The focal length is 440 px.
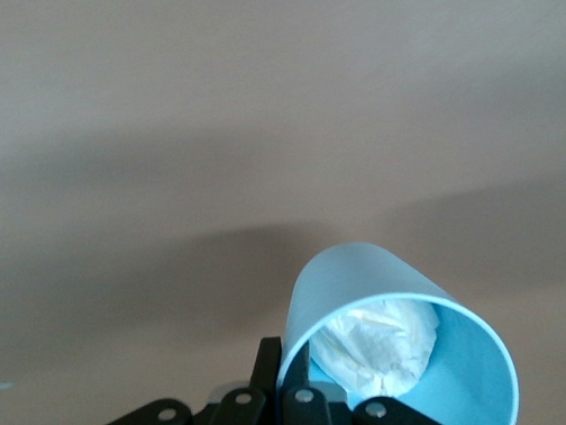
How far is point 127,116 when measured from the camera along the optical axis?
10.49 inches

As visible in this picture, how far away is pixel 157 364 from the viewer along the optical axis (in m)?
0.31

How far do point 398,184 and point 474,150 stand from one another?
0.05m

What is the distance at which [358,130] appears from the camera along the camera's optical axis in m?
0.27

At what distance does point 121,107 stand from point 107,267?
0.10 meters

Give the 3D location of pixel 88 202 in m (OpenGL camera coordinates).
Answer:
(-0.122, 0.006, -0.280)

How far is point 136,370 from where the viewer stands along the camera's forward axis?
312mm

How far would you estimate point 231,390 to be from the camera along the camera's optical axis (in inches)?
4.81

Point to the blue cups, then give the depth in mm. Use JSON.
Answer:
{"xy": [459, 377], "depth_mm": 168}

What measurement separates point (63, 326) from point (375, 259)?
0.733 feet

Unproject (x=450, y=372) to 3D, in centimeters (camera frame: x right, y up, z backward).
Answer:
(6.9, -6.5, -17.4)

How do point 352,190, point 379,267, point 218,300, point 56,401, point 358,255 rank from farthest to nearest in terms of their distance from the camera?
point 56,401
point 218,300
point 352,190
point 358,255
point 379,267

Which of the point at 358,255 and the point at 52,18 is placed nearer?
the point at 358,255

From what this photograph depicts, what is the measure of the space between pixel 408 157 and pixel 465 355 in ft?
0.46

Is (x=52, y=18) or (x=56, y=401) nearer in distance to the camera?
(x=52, y=18)

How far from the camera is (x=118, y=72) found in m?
0.26

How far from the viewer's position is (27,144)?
0.27m

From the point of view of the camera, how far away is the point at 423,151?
270 millimetres
